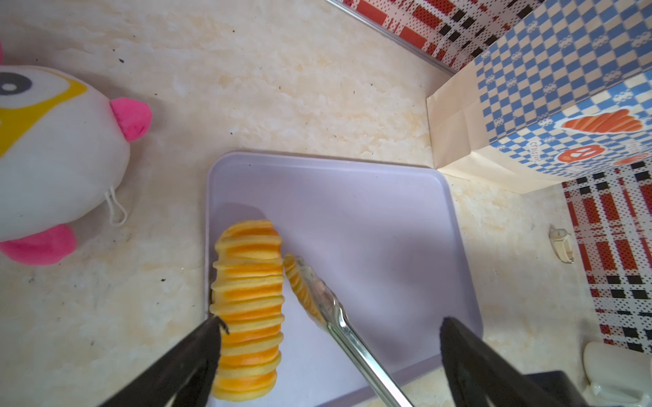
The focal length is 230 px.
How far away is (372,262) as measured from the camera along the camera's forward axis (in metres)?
0.312

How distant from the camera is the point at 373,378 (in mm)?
192

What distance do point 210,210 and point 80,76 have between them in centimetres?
17.6

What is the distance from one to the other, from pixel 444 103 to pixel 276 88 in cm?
30.1

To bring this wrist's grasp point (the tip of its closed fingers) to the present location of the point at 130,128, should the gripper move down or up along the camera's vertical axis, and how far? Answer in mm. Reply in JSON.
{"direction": "up", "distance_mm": 109}

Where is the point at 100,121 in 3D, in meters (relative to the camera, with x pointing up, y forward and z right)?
(0.057, 0.175, -0.176)

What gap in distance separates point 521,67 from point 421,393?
43.0 centimetres

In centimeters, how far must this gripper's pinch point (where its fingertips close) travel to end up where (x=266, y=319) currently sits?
13.0

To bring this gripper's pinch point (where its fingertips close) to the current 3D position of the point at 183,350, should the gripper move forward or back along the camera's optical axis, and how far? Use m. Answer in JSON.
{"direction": "back", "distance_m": 0.022}

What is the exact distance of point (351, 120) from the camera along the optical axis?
367 mm

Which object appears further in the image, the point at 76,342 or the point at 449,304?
the point at 449,304

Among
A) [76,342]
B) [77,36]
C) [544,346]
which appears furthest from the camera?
[544,346]

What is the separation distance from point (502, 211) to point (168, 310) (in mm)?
582

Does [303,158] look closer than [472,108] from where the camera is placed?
Yes

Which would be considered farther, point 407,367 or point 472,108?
point 472,108

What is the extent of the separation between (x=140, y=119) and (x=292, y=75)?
0.208 m

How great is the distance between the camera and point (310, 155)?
0.318m

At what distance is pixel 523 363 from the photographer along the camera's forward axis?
1.284 feet

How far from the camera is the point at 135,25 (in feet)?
0.866

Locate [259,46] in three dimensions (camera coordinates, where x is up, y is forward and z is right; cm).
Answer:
(20.9, 33.0, -10.2)

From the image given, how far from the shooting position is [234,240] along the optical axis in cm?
20.9

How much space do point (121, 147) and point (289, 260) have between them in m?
0.169

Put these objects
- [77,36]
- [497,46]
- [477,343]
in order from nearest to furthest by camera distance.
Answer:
[477,343]
[77,36]
[497,46]

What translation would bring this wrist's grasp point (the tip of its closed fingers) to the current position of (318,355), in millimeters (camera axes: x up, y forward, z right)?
(-108, 159, -13)

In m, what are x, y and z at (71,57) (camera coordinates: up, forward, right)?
(0.135, 0.230, -0.260)

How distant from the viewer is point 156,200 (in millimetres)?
228

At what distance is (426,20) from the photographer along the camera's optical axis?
0.503 metres
